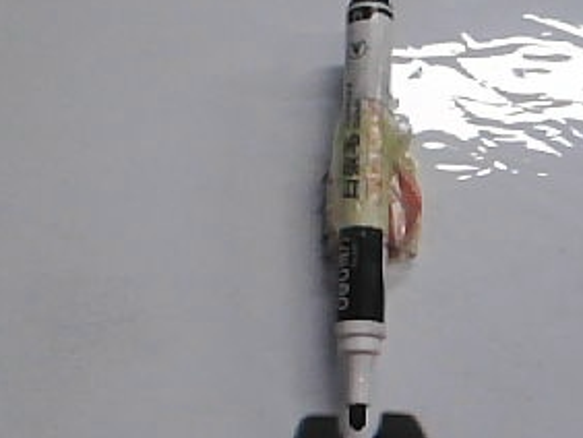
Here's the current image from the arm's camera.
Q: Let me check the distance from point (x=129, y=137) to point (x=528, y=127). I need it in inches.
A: approx 5.1 in
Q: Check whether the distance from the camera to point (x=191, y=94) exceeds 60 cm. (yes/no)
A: No.
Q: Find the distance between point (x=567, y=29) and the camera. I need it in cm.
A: 34.4 cm, roughly.
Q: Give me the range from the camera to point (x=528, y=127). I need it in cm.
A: That's 33.1 cm.
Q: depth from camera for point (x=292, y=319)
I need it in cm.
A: I'd estimate 31.0 cm.
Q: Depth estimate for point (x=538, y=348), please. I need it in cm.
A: Depth: 30.4 cm.
